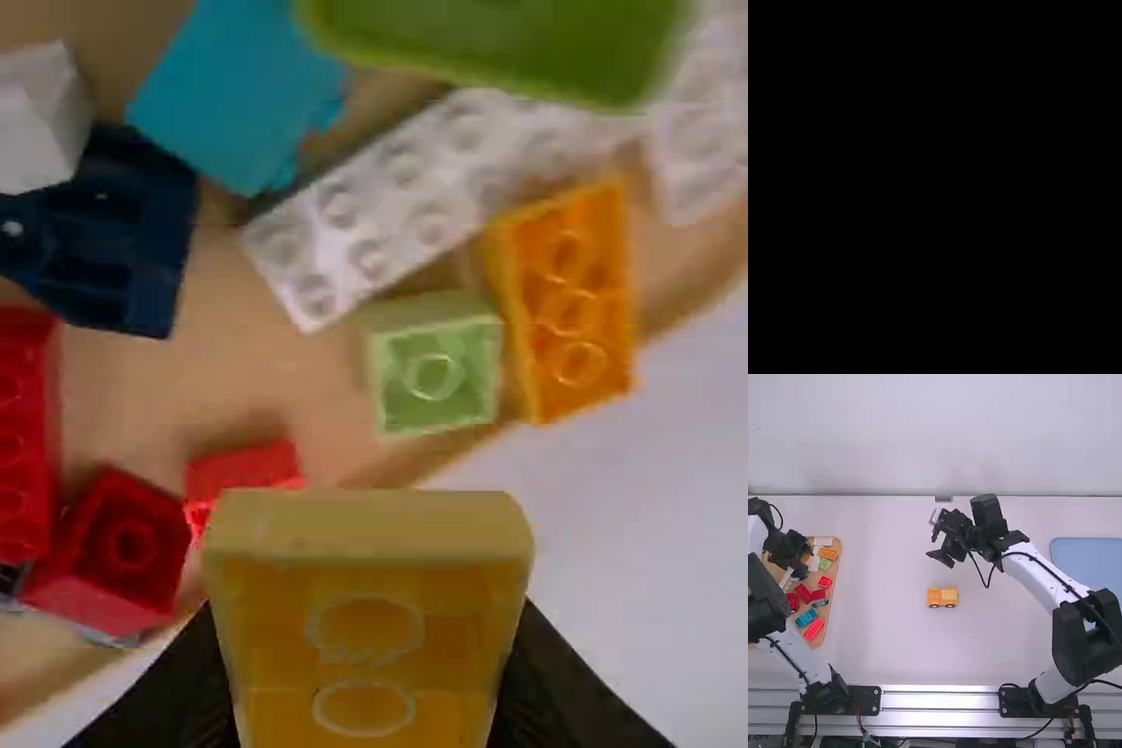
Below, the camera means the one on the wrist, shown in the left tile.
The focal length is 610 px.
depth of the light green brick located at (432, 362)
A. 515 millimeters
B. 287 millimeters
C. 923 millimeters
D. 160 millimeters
D.

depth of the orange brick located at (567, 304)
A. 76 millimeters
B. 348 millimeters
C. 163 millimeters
C.

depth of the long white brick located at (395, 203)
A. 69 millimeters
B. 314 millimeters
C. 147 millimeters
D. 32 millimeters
C.

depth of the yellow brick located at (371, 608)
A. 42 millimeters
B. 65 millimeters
B.

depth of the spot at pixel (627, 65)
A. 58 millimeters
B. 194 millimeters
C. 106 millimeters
C.

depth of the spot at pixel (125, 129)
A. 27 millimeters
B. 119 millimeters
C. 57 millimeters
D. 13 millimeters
B.

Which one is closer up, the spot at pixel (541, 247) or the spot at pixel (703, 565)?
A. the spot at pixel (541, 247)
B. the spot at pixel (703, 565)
A.

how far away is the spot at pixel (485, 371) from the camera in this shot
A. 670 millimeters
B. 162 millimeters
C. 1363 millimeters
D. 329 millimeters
B.

